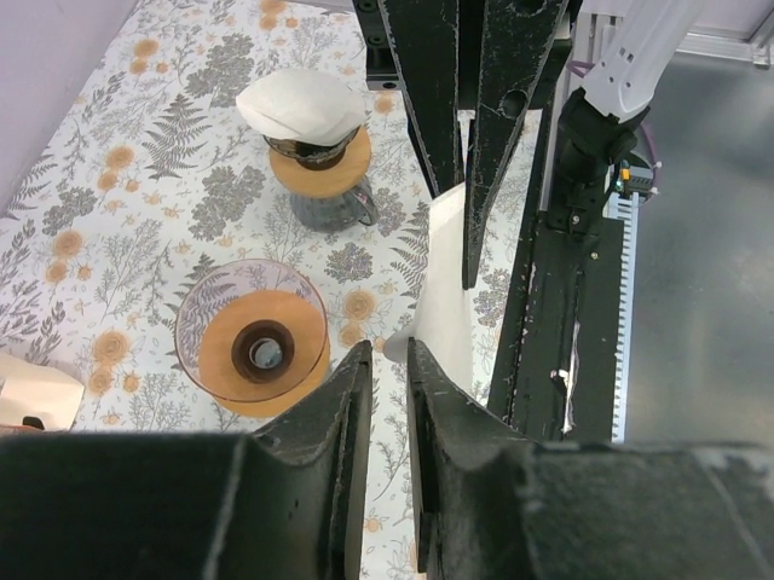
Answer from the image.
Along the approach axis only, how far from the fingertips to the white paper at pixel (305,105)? 38.9 centimeters
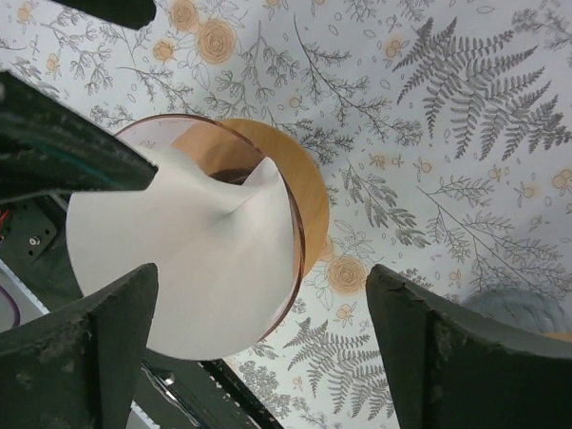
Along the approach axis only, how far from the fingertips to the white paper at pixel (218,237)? 1.9 centimeters
